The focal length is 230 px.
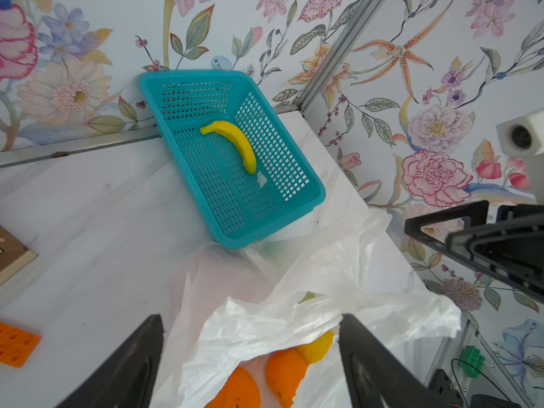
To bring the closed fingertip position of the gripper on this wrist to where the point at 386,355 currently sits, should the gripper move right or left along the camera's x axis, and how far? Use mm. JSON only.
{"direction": "right", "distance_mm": 44}

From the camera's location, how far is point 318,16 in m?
0.55

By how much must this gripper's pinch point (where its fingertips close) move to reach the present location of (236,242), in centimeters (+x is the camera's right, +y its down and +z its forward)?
(-4.5, 0.5, 24.6)

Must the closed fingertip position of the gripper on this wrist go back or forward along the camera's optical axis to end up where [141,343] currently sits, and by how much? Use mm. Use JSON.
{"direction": "back", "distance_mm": 20}

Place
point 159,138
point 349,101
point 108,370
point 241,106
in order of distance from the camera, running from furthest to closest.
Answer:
point 349,101, point 241,106, point 159,138, point 108,370

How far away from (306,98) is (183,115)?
1.495 feet

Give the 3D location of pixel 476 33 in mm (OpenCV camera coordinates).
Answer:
(416, -327, 501)

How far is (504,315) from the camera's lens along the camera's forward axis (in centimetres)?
63.2

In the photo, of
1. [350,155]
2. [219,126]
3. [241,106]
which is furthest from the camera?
[350,155]

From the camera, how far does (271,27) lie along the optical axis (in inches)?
19.76

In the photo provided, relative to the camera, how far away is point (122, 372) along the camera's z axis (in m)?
0.06

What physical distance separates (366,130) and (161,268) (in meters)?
0.66

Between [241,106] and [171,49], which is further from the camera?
[241,106]

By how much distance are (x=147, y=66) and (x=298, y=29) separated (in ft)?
1.20

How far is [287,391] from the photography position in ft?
1.10

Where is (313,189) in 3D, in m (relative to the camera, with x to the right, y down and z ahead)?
(0.085, -0.029, 0.490)

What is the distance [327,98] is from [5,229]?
2.653 ft

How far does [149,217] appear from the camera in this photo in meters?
0.40

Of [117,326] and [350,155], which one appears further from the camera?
[350,155]

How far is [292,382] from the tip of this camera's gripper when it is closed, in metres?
0.32

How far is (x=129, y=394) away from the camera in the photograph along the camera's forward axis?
0.07 metres

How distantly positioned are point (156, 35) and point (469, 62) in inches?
25.06

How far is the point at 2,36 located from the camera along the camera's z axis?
25.2cm

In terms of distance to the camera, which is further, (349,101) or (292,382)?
(349,101)

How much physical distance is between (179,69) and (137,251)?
34.3 centimetres

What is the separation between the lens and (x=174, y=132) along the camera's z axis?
0.50 meters

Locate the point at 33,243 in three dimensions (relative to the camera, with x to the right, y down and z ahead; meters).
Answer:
(-0.346, 0.054, 0.302)
